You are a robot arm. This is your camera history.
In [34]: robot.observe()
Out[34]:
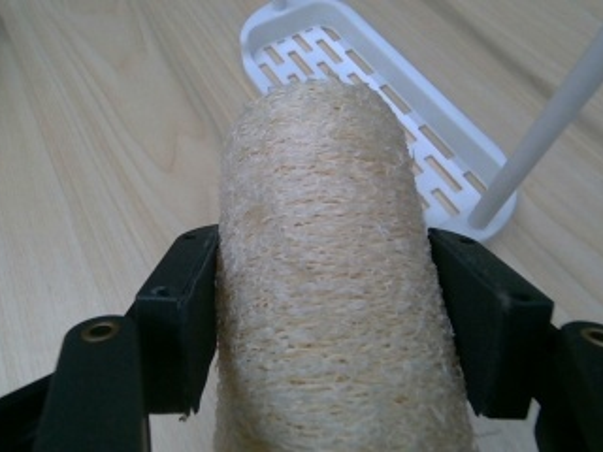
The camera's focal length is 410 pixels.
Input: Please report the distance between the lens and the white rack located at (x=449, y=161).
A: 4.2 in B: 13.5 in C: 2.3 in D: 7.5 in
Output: D: 7.5 in
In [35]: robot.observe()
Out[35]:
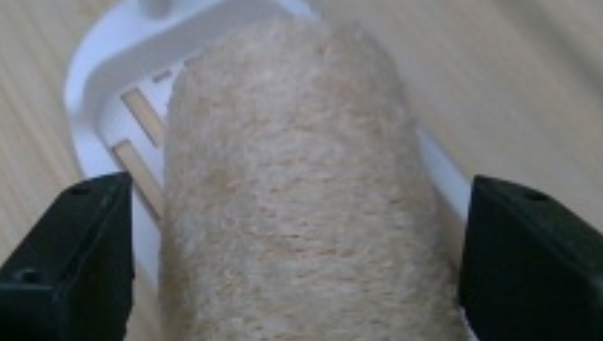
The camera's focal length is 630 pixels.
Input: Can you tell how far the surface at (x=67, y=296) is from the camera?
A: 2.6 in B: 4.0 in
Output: A: 2.6 in
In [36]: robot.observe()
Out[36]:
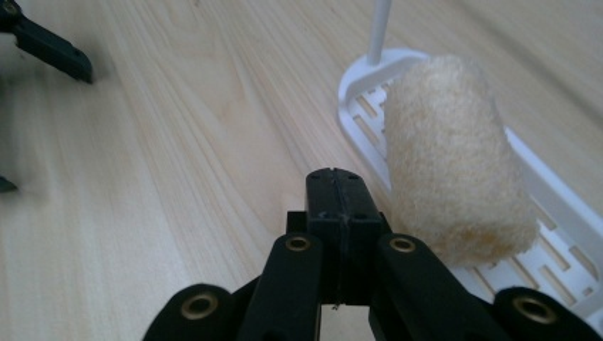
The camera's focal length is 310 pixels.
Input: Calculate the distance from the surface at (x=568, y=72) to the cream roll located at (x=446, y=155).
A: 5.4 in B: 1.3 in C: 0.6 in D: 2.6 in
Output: A: 5.4 in
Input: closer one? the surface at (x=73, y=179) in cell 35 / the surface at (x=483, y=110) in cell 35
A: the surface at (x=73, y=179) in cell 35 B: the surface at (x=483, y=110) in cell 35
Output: A: the surface at (x=73, y=179) in cell 35
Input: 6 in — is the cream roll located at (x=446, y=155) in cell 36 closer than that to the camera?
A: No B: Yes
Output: B: Yes
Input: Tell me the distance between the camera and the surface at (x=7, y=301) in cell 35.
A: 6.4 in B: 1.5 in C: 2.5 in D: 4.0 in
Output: C: 2.5 in
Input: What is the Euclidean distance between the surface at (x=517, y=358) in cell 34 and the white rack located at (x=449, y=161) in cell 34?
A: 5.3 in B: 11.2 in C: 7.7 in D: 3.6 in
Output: A: 5.3 in
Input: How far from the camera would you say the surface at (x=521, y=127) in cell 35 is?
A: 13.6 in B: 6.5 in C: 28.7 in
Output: B: 6.5 in
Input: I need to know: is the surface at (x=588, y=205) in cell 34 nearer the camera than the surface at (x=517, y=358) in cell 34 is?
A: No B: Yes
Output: A: No
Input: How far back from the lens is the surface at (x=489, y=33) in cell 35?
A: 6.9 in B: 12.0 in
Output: A: 6.9 in
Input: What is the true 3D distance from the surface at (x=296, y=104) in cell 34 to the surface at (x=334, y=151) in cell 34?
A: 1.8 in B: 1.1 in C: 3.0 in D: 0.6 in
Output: D: 0.6 in
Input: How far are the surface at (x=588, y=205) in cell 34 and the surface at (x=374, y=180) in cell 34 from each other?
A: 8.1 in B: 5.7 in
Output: B: 5.7 in
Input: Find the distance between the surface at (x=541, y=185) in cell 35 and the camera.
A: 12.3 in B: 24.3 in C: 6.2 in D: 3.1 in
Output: C: 6.2 in
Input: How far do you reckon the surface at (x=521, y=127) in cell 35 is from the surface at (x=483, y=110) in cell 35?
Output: 0.4 in
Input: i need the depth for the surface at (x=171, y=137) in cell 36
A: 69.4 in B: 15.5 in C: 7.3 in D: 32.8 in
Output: C: 7.3 in
